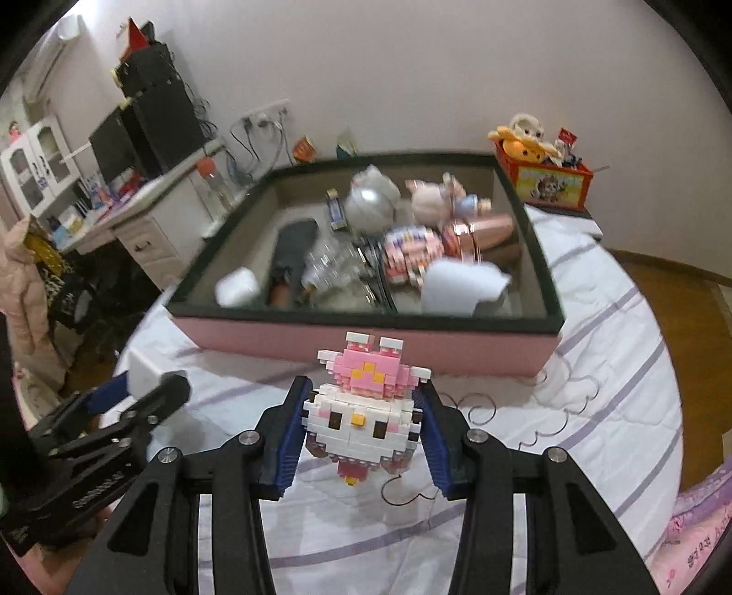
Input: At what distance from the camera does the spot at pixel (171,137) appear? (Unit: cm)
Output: 75.2cm
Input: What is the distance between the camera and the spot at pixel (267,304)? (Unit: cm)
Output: 23.1cm
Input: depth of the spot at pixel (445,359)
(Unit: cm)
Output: 16.1cm
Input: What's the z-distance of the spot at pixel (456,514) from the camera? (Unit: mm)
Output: 120mm
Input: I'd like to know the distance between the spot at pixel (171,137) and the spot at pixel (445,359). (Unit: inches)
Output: 47.9in
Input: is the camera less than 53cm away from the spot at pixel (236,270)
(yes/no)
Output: Yes
